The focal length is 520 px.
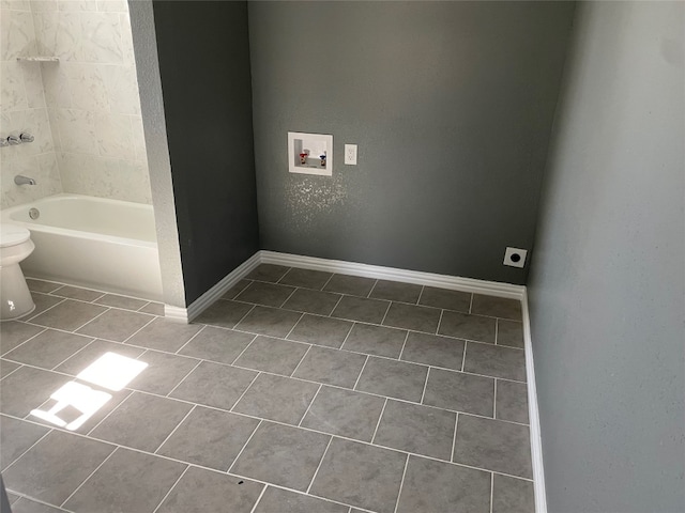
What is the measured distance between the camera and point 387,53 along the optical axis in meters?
2.74

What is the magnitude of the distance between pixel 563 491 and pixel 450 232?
180 centimetres

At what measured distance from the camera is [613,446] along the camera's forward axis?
993 mm

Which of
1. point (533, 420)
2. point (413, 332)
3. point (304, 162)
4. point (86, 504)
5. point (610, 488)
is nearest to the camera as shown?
point (610, 488)

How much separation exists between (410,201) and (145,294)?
1603mm

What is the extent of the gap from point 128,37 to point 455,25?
1916mm

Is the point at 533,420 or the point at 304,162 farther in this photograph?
the point at 304,162

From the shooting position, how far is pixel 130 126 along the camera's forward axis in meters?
3.32

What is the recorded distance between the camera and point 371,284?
315cm

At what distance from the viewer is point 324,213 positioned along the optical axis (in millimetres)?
3180

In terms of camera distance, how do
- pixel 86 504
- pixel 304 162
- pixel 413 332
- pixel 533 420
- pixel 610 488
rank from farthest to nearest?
pixel 304 162
pixel 413 332
pixel 533 420
pixel 86 504
pixel 610 488

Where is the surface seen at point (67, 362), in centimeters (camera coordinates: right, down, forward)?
(-124, 48, 233)

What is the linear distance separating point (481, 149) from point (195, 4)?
5.22 ft

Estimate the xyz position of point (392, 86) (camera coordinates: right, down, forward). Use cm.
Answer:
(27, -92, 278)

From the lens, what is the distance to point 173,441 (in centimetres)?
189

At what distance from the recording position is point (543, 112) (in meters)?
2.61

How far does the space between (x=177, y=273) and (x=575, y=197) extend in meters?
1.85

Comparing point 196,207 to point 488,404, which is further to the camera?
point 196,207

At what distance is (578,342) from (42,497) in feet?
5.61

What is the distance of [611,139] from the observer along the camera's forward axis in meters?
1.36

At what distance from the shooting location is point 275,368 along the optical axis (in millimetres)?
2332

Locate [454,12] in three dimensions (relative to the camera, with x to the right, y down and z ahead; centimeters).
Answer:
(56, -122, 257)

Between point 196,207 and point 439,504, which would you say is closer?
point 439,504
